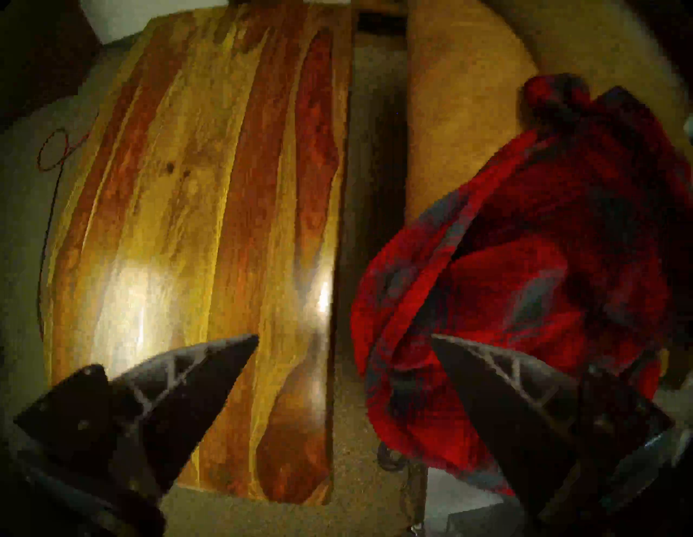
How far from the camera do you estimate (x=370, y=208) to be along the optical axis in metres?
1.015

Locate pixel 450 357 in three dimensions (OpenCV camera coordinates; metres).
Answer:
(0.041, 0.035, 0.098)

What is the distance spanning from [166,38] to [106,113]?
0.922ft

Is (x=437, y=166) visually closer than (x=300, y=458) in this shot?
Yes

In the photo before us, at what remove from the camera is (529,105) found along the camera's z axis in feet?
1.040

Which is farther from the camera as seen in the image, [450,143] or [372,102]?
[372,102]

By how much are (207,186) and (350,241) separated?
581 millimetres

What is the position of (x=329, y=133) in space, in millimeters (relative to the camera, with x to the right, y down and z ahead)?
(-29, -271, 520)

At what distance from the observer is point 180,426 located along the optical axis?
64 mm

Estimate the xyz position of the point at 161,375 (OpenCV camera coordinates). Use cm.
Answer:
(-5.3, 3.1, 6.9)

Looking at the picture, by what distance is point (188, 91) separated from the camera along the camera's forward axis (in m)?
0.526

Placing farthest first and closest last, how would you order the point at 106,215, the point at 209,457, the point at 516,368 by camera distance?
the point at 106,215
the point at 209,457
the point at 516,368

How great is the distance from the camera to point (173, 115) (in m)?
0.510

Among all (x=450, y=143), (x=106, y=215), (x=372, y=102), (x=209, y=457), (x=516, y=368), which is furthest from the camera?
(x=372, y=102)

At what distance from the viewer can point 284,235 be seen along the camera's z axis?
473 mm

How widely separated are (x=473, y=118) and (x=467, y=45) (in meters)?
0.156

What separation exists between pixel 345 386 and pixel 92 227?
0.837 metres

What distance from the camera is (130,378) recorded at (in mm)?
61

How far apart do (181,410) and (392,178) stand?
1.086 meters

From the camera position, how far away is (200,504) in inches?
31.11

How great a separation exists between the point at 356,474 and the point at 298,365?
0.709m

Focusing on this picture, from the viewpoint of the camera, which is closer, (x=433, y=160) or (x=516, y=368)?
(x=516, y=368)

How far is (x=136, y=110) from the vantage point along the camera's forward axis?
20.05 inches
